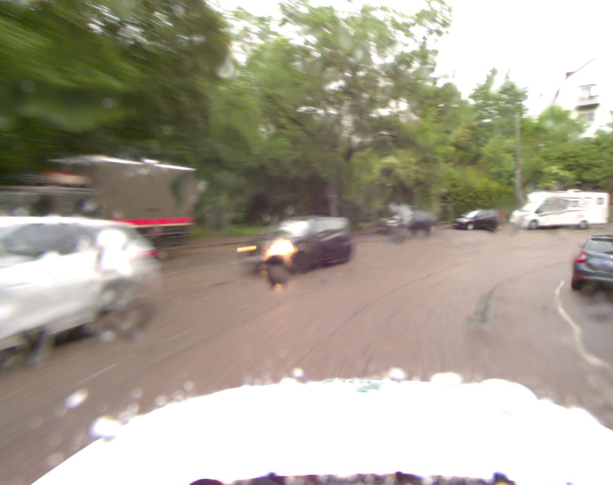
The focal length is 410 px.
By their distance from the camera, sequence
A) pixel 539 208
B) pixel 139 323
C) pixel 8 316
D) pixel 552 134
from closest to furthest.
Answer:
pixel 8 316 → pixel 139 323 → pixel 539 208 → pixel 552 134

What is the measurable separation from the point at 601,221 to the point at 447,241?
16822 mm

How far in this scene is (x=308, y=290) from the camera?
28.1 ft

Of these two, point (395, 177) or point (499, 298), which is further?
point (395, 177)

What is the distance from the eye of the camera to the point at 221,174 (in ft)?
96.9

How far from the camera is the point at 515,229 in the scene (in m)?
28.2

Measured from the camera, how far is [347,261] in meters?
13.3

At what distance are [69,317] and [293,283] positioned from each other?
16.3ft

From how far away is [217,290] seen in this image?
871 centimetres

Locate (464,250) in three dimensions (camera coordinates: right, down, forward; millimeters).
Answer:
(7008, 343, 17226)

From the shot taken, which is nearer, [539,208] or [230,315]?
[230,315]

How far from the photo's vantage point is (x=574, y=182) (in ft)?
108

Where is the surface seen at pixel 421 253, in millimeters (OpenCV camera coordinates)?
(4707, 429, 16061)

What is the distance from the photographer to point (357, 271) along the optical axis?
11.2 meters

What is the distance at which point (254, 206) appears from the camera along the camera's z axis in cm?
2939

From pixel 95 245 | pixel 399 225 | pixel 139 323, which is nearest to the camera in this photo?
pixel 95 245

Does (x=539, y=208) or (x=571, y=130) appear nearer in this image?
(x=539, y=208)

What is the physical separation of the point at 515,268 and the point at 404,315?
27.3 feet

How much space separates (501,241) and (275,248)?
51.7 ft

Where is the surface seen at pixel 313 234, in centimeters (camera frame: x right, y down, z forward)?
(25, -24, 1170)

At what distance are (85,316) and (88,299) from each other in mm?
219

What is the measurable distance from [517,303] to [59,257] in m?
7.62

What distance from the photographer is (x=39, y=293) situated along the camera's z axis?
4900 mm
